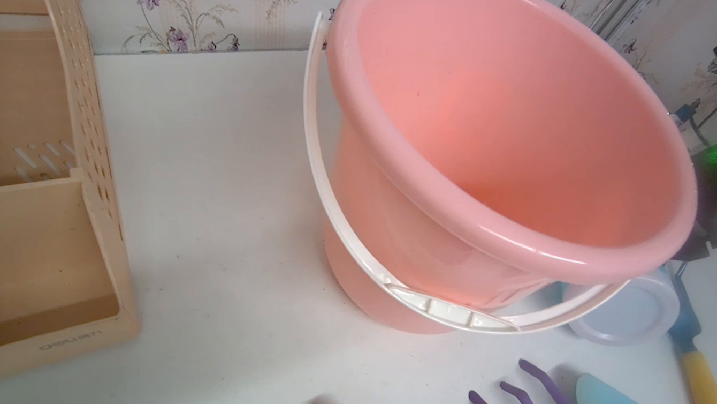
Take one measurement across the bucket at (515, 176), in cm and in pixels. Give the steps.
True span ≈ 22.1 cm
Opposite edges: (311, 164), (674, 125)
Span in the image = √((674 − 311)² + (164 − 125)²) = 365 px
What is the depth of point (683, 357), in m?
0.38
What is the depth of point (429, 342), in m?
0.32
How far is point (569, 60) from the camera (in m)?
0.25
